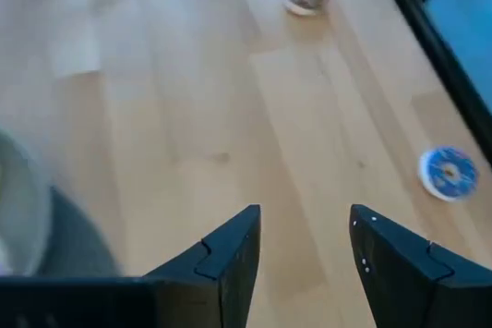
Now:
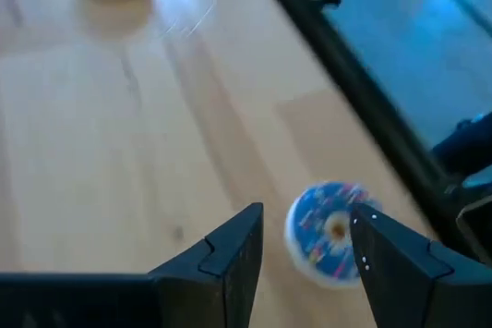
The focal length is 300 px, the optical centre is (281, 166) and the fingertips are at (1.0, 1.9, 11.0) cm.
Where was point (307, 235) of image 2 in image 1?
[433, 172]
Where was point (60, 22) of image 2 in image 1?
[278, 33]
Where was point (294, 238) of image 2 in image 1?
[426, 173]
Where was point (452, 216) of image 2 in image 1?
out of view
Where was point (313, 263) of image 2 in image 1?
[436, 187]
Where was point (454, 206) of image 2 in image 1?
out of view
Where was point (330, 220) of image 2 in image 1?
[444, 167]
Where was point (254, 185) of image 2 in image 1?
[398, 142]
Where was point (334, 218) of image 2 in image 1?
[446, 166]
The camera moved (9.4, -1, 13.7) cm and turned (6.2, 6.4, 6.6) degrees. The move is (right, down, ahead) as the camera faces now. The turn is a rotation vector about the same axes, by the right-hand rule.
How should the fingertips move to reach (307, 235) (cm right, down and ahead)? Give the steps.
Match in image 1: (433, 172)
Lens distortion: small
Without the rotation = (433, 172) rotated by (-6.2, -6.4, -6.6) degrees = (395, 189)
Shift in x = 395 - 307 = 88 px
Pixels from centre = 395 - 281 = 114 px
Depth = (focal length × move right - pixels from centre × move ahead) / shift = (300 × 9.4 - 114 × 13.7) / 88 = (2820 - 1561.8) / 88 = 1258.2 / 88 = 14.3 cm
Right of the camera = (x - centre x) × depth / focal length = (307 - 281) × 14.3 / 300 = 1.2 cm
Down from the camera = (y - centre y) × depth / focal length = (235 - 166) × 14.3 / 300 = 3.3 cm
From the fingertips = (right, down, depth) - fingertips = (1.2, 3.3, 14.3) - (1.0, 1.9, 11.0) = (0.2, 1.4, 3.3) cm
Between the fingers? no
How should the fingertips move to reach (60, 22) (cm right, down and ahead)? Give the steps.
Match in image 1: (278, 33)
Lens distortion: small
Without the rotation = (278, 33) rotated by (-6.2, -6.4, -6.6) degrees = (232, 72)
Shift in x = 232 - 60 = 172 px
Pixels from centre = 232 - 281 = -49 px
Depth = (focal length × move right - pixels from centre × move ahead) / shift = (300 × 9.4 - (-49) × 13.7) / 172 = (2820 - (-671.3)) / 172 = 3491.3 / 172 = 20.3 cm
Right of the camera ≈ -15.2 cm
Down from the camera ≈ -9.8 cm
From the fingertips = (right, down, depth) - fingertips = (-15.2, -9.8, 20.3) - (1.0, 1.9, 11.0) = (-16.2, -11.7, 9.3) cm
Between the fingers? no
